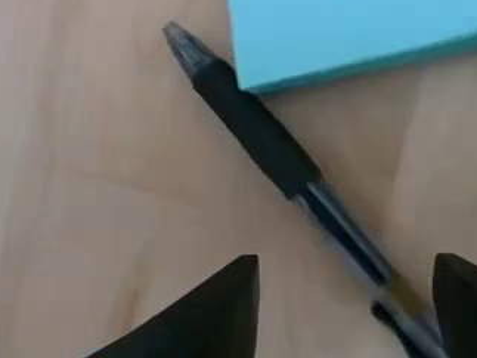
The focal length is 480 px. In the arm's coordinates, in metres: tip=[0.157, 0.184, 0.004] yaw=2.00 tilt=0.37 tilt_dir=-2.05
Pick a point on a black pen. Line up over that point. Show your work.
Black pen: at (282, 159)
Going straight down, the gripper lands at: (350, 262)
Gap right in the image: about -0.017 m
Gap up in the image: about 0.025 m
Image right, in the arm's axes = (cos(yaw), sin(yaw)) = (cos(2.00), sin(2.00)) = (-0.416, 0.909)
Image up, in the arm's axes = (-sin(yaw), cos(yaw)) = (-0.909, -0.416)
Move = gap right * image right + gap up * image up = -0.017 * (-0.416, 0.909) + 0.025 * (-0.909, -0.416) = (-0.016, -0.026) m
Target = tip + move = (0.157, 0.184) + (-0.016, -0.026) = (0.141, 0.158) m
Distance to move = sqrt((-0.016)^2 + (-0.026)^2) = 0.031 m
Lined up to begin with (within 0.02 m)? 0.031 >= 0.02, so no
